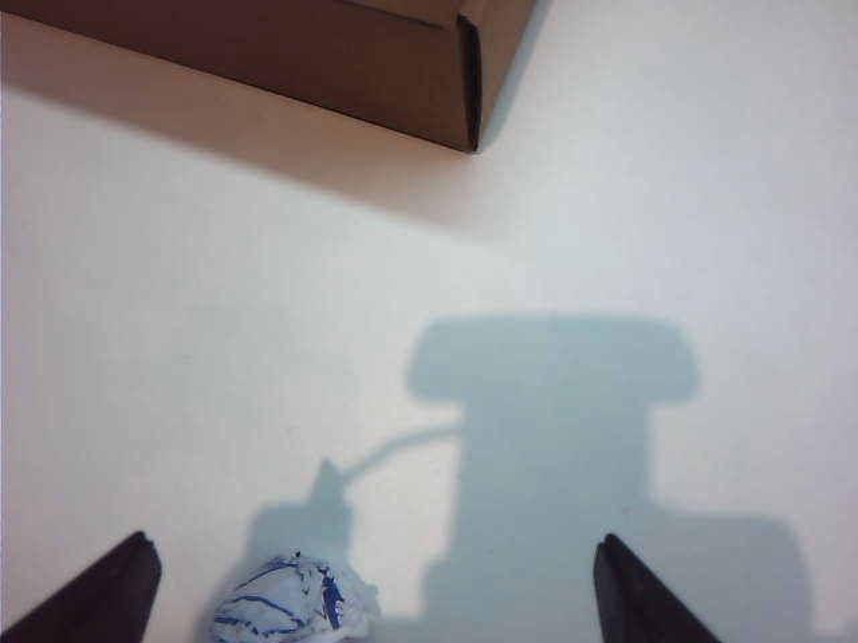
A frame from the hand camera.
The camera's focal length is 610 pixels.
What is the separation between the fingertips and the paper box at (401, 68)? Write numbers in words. Thirteen centimetres.
